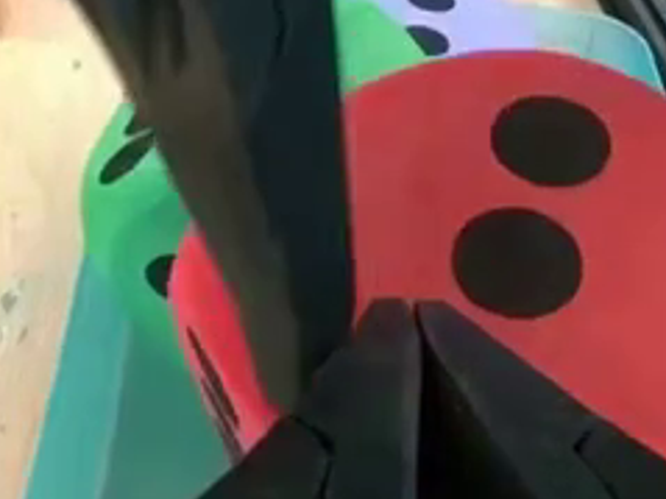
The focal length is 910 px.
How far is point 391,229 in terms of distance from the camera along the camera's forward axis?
0.398 ft

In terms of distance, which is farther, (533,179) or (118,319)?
(118,319)

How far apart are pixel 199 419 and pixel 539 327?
0.13m

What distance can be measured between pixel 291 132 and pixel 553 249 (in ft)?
0.17

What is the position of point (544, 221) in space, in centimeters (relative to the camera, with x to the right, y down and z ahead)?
(2.9, -0.4, 12.4)

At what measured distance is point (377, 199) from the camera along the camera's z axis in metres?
0.12

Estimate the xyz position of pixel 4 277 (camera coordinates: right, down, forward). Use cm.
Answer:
(-8.8, 0.7, 24.1)

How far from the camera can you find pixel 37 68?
0.915 ft

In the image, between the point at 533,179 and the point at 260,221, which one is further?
the point at 533,179

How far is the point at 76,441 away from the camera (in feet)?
0.73

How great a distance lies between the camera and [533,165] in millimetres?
130

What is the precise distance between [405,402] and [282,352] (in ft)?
0.09

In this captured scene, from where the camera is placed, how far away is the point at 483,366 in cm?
8.7

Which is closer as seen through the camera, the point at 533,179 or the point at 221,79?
the point at 221,79

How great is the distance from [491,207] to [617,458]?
0.06 m

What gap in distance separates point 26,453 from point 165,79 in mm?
158

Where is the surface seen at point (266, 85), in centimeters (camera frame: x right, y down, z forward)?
(-0.6, -1.5, 8.1)

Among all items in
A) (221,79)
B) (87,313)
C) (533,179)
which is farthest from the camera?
(87,313)

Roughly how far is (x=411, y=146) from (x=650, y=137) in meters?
0.04

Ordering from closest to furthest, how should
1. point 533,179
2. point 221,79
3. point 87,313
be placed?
point 221,79 < point 533,179 < point 87,313

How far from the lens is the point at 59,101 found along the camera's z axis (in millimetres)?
274

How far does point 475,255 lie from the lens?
120mm

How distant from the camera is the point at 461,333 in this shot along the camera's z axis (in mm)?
96
